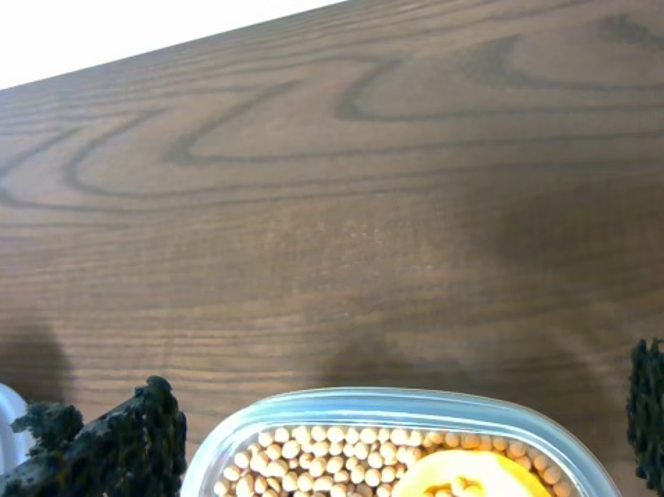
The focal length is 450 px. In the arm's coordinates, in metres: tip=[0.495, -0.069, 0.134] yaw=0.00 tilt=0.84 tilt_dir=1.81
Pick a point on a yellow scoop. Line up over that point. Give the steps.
Yellow scoop: at (489, 471)
Spot straight below the gripper: (441, 419)
Offset right in the picture ≈ 0.015 m
Offset up in the picture ≈ -0.017 m
Picture right, in the arm's axes = (cos(yaw), sin(yaw)) = (cos(0.00), sin(0.00)) = (1.000, 0.000)
Picture up, in the arm's axes = (-sin(yaw), cos(yaw)) = (0.000, 1.000)
Move = offset right × picture right + offset up × picture up = 0.015 × (1.000, 0.000) + (-0.017) × (0.000, 1.000) = (0.015, -0.017) m
Target = tip + move = (0.495, -0.069) + (0.015, -0.017) = (0.510, -0.086) m
Length of the move = √(0.015² + (-0.017)²) = 0.023 m
Already lined up (within 0.02 m)? 0.023 ≥ 0.02, so no
